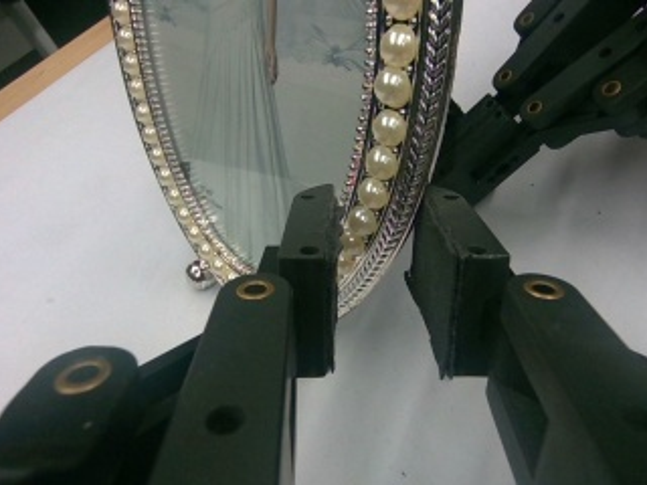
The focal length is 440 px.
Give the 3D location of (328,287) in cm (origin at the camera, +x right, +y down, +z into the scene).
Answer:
(0.1, 0.8, 8.2)

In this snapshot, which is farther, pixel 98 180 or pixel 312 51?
pixel 98 180

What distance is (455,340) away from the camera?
82 millimetres

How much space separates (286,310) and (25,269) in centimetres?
19.8

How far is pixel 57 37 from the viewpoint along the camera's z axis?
1564 mm

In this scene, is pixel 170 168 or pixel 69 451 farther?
pixel 170 168

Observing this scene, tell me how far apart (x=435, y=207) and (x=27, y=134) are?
1.004 ft

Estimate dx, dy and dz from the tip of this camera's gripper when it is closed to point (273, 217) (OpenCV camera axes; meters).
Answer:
(-0.027, -0.004, 0.041)

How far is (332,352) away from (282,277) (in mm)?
19

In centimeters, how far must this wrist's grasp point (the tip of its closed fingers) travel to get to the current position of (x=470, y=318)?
3.7

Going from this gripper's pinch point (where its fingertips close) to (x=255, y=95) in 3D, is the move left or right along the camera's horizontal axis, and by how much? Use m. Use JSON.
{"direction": "left", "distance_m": 0.031}

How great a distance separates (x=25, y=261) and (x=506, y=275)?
0.226 meters

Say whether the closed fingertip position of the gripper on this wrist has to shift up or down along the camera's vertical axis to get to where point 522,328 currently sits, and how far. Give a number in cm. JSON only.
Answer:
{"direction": "down", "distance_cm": 1.8}

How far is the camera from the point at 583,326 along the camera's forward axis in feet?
0.208

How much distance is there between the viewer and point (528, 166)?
189 mm

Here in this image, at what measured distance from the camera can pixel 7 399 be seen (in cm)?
17.1

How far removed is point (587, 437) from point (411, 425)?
9.2 cm

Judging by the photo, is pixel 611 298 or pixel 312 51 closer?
pixel 312 51

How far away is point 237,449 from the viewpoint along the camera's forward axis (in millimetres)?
48

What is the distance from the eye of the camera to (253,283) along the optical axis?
77mm

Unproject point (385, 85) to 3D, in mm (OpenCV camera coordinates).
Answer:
(12, -31, 87)

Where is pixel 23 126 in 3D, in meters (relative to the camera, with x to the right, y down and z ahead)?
(-0.202, -0.079, 0.306)

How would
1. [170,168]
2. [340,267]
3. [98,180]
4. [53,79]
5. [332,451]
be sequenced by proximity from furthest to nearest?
[53,79]
[98,180]
[170,168]
[332,451]
[340,267]

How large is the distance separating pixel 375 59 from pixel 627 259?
12.5 centimetres

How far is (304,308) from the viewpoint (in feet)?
0.269

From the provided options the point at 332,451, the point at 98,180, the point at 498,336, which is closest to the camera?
the point at 498,336

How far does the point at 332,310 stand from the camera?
0.276 ft
